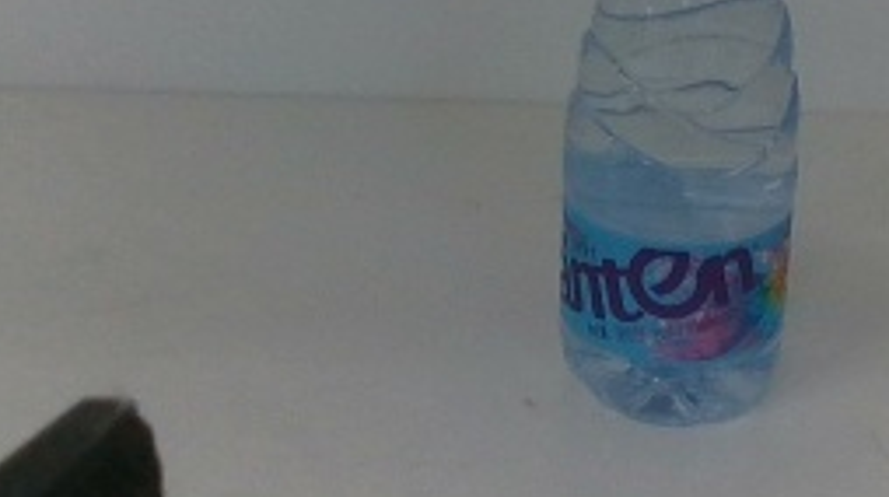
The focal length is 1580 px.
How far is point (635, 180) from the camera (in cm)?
43.6
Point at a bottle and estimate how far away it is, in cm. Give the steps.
Location: (687, 99)
Opposite edges: (569, 120), (796, 127)
Size in the image = √((796 − 569)² + (127 − 120)²) = 227 px
Physical size ≈ 6.4 cm
Distance = focal length × physical size ÷ size in the image = 1580 × 6.4 ÷ 227 = 44.5 cm
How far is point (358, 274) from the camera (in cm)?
53.7
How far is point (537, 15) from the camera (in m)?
0.67
